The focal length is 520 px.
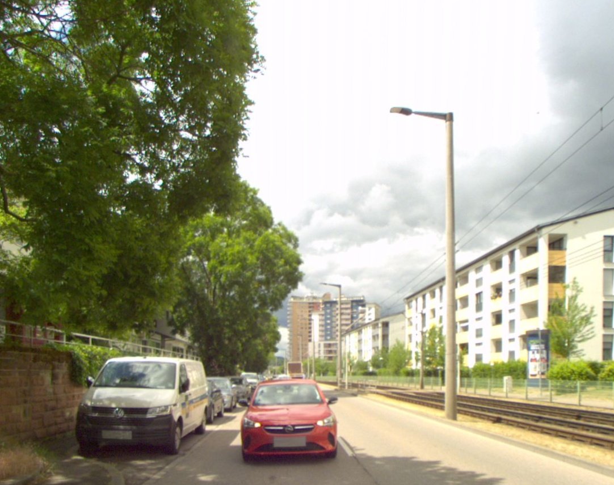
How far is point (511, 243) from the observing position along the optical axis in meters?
50.4

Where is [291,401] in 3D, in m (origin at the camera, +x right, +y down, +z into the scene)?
(-0.38, 3.56, 11.20)

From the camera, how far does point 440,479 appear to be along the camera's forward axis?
7.28m

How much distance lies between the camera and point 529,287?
4760 centimetres

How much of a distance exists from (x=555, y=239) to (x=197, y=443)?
42.9 meters

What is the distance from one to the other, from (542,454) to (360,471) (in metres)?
3.25

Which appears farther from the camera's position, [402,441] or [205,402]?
[205,402]

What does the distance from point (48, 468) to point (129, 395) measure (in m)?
2.58

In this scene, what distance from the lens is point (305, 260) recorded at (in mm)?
32964

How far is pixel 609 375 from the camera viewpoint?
1139 inches

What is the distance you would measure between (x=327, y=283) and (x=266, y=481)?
41.0m

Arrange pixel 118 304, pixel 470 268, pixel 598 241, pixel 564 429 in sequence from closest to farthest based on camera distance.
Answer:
pixel 118 304
pixel 564 429
pixel 598 241
pixel 470 268

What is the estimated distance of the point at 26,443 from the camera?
28.8 feet

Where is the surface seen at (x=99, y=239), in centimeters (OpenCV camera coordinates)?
(-203, 0, 514)

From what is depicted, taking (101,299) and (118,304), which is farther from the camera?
(118,304)

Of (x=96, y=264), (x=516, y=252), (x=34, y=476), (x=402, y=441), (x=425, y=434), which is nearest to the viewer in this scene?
(x=96, y=264)

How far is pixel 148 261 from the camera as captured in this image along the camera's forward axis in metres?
6.85

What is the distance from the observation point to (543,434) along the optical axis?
13.0 meters

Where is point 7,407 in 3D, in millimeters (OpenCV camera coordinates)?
(-5175, 2775, 8335)

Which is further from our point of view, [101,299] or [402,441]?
[402,441]

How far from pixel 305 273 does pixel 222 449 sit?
877 inches

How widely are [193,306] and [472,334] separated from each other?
34.5 meters

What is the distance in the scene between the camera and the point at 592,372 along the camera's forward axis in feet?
95.3
